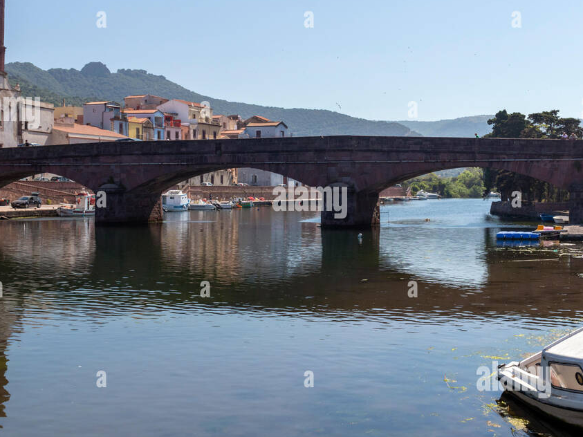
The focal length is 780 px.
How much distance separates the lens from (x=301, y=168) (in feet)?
198

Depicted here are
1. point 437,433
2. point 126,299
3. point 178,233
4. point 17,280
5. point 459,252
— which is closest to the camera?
point 437,433

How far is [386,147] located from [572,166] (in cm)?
1336

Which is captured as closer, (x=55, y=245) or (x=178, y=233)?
(x=55, y=245)

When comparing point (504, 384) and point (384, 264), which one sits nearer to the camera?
point (504, 384)

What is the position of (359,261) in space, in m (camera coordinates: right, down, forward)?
(3.66, 2.30, 41.98)

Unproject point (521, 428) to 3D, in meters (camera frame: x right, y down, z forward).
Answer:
(4.13, 3.77, 13.86)

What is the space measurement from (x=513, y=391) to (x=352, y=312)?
1119 cm

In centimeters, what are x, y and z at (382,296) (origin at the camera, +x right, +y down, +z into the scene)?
(343, 295, 2940)

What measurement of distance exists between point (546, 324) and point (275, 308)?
361 inches

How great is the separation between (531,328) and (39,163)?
55.5 metres

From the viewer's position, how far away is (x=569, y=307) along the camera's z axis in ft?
83.3

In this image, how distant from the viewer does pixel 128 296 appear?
3019cm

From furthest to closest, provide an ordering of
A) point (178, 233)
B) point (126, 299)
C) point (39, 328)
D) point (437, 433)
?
point (178, 233), point (126, 299), point (39, 328), point (437, 433)

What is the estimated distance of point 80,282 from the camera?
34.3m

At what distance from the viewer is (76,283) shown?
33840 mm

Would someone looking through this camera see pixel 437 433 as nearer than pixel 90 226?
Yes

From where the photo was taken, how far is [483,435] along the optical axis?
1349 centimetres

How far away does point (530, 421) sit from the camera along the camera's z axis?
1423 cm

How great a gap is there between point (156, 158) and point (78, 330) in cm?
4307

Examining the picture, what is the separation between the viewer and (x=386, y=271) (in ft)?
122

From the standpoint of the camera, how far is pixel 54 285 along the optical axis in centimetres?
3348

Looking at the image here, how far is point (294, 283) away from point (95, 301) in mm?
8970
